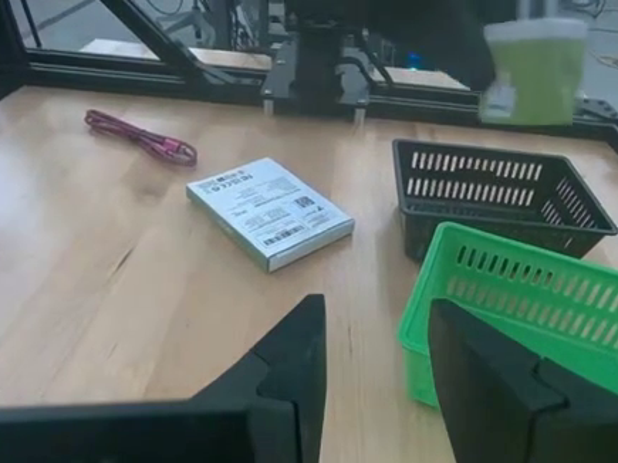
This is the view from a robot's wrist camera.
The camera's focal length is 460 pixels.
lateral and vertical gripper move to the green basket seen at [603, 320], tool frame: 15.5 centimetres to the right; 8.7 centimetres down.
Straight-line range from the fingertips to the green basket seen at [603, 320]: 24.2 centimetres.
